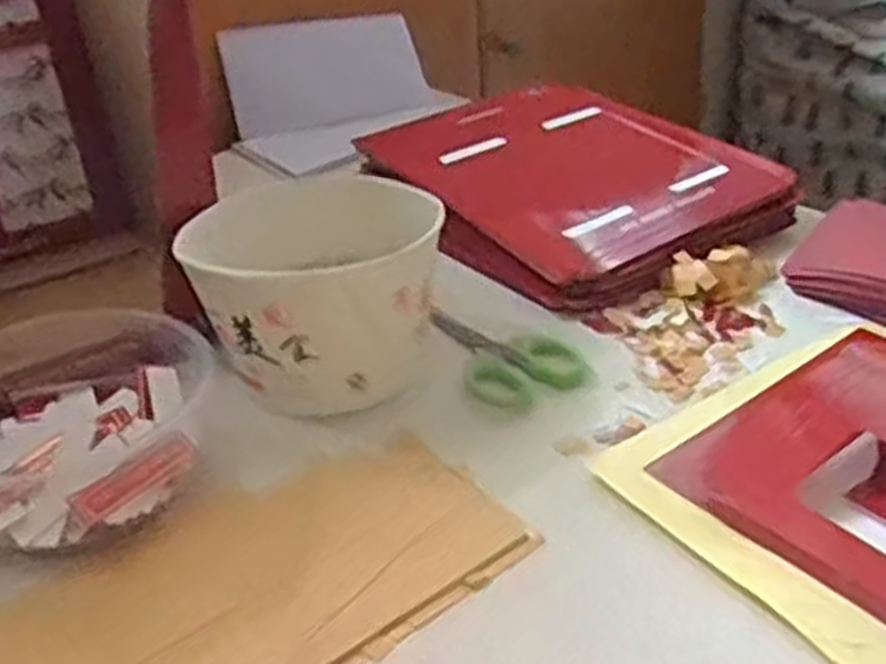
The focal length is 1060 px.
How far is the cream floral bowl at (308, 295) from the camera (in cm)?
58.5
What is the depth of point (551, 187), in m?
0.753
